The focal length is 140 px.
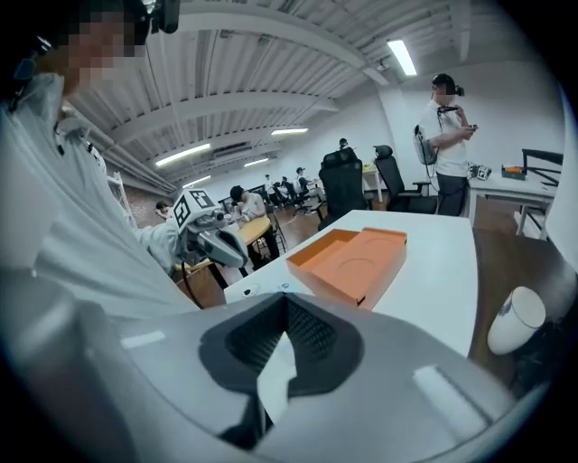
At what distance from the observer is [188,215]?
0.210 metres

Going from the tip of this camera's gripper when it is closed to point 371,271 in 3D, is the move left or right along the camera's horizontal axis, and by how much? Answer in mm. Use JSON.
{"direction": "right", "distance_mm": 172}

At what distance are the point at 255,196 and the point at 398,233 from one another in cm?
180.7

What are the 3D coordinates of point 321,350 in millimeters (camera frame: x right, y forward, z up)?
(18, 62, -70)

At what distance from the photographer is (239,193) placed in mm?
1780

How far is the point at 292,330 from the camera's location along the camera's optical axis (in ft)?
0.290

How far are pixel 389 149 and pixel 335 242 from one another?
5.568 ft

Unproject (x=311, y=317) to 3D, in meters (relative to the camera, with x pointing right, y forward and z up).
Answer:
(0.013, 0.072, -0.053)

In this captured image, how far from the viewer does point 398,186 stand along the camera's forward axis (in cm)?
139.0

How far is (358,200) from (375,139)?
3161mm

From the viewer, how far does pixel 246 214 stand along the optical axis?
1.596 m

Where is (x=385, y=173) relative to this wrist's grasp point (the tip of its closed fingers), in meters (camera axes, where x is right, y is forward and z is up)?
(1.105, 1.200, 0.689)

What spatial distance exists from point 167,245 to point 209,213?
0.130m

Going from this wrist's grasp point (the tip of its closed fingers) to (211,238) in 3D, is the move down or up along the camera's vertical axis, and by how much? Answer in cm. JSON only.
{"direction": "up", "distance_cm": 3.6}

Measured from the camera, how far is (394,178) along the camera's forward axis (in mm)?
1369

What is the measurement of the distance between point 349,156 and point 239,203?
4.961 ft

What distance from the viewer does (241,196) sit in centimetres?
179.4

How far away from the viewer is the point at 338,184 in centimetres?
156.6

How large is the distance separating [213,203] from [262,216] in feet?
5.261

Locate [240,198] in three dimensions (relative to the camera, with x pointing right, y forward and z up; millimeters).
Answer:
(-663, 1796, 418)

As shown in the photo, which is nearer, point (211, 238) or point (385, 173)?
point (211, 238)

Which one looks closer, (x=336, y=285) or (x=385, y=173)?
(x=336, y=285)

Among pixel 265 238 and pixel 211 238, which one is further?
pixel 265 238

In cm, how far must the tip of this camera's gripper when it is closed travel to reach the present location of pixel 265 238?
169.8

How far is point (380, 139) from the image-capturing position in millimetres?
2953
